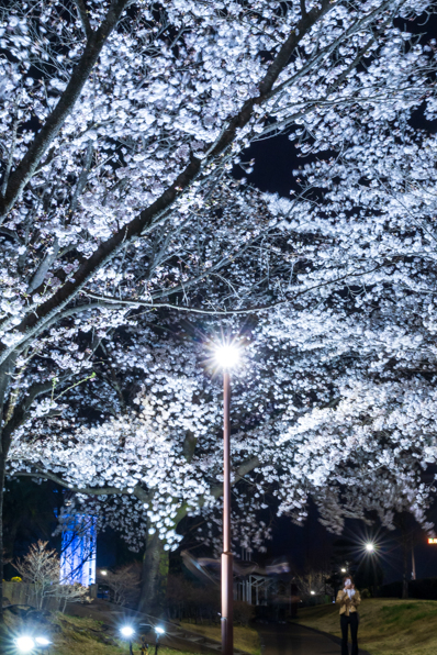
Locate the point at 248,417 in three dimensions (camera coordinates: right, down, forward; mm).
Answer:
(989, 2979, 25274)

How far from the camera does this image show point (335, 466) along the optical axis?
81.1 feet

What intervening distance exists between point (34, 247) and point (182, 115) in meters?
3.73

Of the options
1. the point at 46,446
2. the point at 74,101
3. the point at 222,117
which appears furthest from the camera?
the point at 46,446

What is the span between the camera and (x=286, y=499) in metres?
25.9

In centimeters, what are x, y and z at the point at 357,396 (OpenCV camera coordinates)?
(354, 172, 1938)

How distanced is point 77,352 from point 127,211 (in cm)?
710

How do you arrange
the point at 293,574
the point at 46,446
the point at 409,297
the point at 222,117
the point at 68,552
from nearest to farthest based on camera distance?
the point at 222,117, the point at 409,297, the point at 46,446, the point at 68,552, the point at 293,574

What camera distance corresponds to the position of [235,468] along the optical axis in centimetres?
2508

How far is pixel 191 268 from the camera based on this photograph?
17075 millimetres

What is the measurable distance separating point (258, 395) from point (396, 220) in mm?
9407

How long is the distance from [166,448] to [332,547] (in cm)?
6324

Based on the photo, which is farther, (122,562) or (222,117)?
(122,562)

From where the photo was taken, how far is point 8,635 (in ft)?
43.3

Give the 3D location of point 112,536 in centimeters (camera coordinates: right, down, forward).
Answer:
(-593, 1151, 4150)

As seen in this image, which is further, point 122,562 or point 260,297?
point 122,562

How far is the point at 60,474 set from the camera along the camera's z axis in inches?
1011

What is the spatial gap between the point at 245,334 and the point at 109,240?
14.4 metres

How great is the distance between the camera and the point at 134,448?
22862 millimetres

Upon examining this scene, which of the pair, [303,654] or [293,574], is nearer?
[303,654]

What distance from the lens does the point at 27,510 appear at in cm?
3255

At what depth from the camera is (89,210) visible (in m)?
12.8

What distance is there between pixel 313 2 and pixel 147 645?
1509 centimetres
